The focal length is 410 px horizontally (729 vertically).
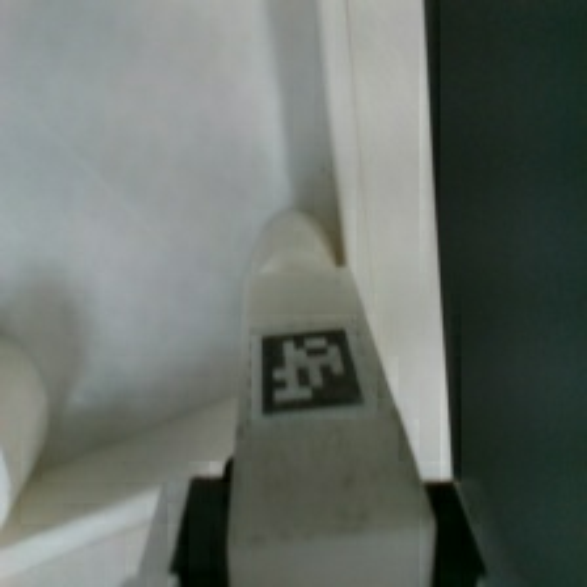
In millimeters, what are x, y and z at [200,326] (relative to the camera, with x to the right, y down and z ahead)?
(-37, 8, 159)

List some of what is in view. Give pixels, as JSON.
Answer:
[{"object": "tagged leg", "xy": [310, 341]}]

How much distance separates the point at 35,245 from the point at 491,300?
6.79 inches

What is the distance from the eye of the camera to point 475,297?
163mm

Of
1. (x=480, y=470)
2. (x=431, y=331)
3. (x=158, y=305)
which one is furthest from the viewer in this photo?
(x=480, y=470)

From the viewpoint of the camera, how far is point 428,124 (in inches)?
4.76

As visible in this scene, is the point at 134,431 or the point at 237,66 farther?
the point at 134,431

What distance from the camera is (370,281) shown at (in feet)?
0.43

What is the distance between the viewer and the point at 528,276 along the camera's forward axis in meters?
0.16

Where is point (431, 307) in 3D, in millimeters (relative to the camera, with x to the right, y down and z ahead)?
(43, 3, 132)

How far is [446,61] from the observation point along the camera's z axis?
0.14 meters

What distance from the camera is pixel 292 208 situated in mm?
151

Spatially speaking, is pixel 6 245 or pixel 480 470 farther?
pixel 480 470

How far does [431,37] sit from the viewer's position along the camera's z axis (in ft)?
0.47

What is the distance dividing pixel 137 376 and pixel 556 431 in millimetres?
174

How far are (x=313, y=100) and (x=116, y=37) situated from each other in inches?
2.62

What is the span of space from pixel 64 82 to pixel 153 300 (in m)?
0.05

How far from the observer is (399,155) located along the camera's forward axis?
0.12m
